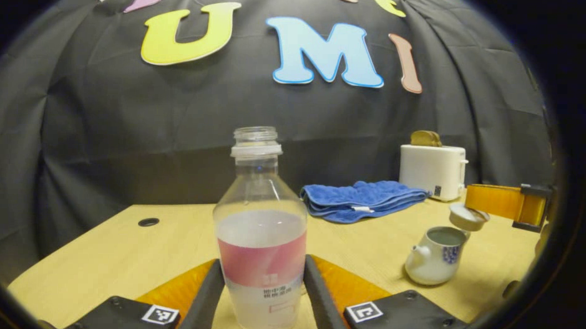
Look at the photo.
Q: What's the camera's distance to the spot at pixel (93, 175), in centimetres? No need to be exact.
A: 40 cm
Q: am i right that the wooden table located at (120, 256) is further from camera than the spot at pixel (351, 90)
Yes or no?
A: No
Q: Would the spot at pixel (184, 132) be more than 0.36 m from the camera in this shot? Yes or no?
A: Yes
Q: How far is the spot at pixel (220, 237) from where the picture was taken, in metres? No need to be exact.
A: 0.10 m
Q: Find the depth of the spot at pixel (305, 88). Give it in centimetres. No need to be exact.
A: 55 cm
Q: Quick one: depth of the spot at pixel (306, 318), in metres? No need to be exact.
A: 0.15 m
